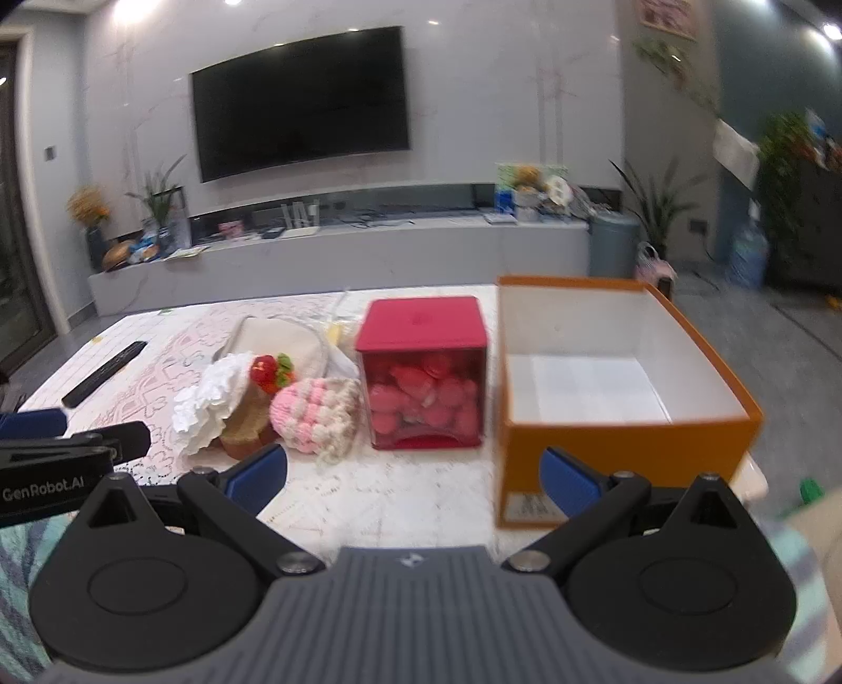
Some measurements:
The actual length of the red box at <422, 352> is close to 16.4 cm.
The real width of the red box at <422, 352> is roughly 11.7 cm.
The actual distance between the orange-rimmed box at <606, 376> and the red box at <422, 352> is close to 28.7 cm.
Of the red box at <422, 352> and the orange-rimmed box at <606, 376>, the one sitting further away is the orange-rimmed box.
